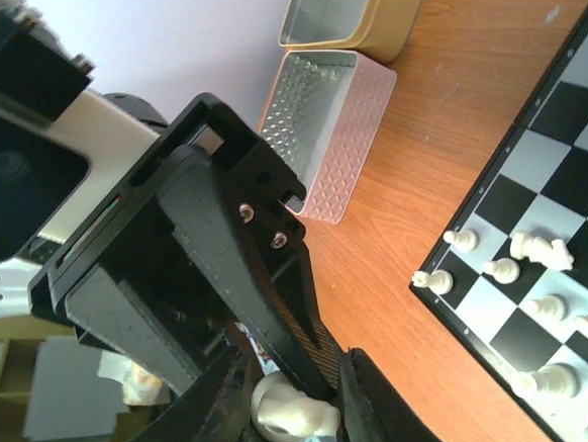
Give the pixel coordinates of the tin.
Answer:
(328, 127)

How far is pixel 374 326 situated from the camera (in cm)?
36.2

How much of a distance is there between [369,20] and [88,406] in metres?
2.278

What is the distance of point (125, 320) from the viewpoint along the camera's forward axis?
11.4 cm

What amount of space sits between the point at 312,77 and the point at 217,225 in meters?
0.458

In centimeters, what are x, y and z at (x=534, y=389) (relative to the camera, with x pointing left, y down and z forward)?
(-11.7, 8.2, 18.9)

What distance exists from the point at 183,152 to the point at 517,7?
0.984 feet

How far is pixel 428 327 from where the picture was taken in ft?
1.024

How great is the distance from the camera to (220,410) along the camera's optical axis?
6.3 cm

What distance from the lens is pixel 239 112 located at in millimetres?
709

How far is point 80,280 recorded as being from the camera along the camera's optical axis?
125 millimetres

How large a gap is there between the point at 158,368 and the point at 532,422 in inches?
9.40

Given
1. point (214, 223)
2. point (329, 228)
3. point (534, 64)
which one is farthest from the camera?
point (329, 228)

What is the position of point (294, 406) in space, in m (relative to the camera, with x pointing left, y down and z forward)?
(0.000, 0.039, 0.083)

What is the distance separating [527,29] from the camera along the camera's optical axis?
28.7 cm

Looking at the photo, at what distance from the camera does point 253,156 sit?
15.1cm

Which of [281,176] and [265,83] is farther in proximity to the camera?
[265,83]

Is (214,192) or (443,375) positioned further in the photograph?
(443,375)
